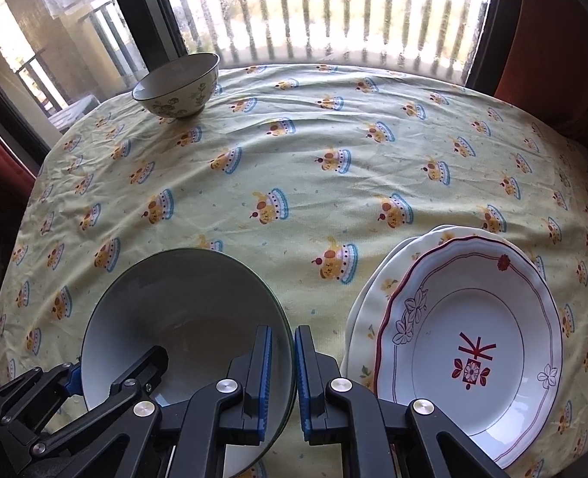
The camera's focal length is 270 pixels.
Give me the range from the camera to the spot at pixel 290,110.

Estimated at 0.317 metres.

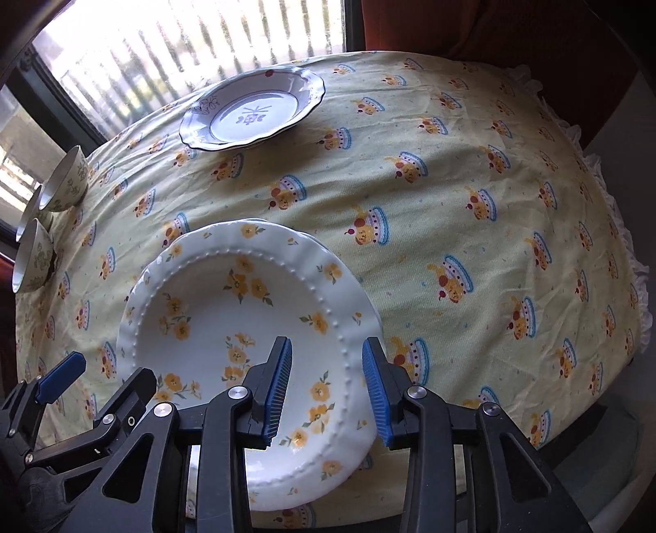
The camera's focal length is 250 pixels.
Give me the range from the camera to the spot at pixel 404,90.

Estimated at 0.257 metres.

